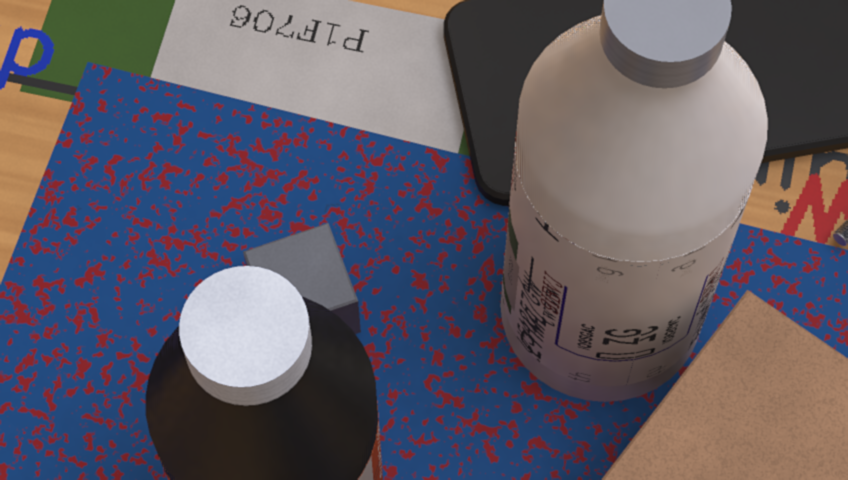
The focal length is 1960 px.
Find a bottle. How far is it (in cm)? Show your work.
Position in the image: (627, 194)
Edges: (511, 186), (744, 208)
Size in the image = sqrt((744 - 511)**2 + (208 - 186)**2) = 234 px
Actual size ~ 6.4 cm
Depth = focal length * actual size / size in the image = 1960 * 6.4 / 234 = 53.6 cm
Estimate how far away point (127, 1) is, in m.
0.682
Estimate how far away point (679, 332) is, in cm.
58.2
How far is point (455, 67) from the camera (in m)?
0.662
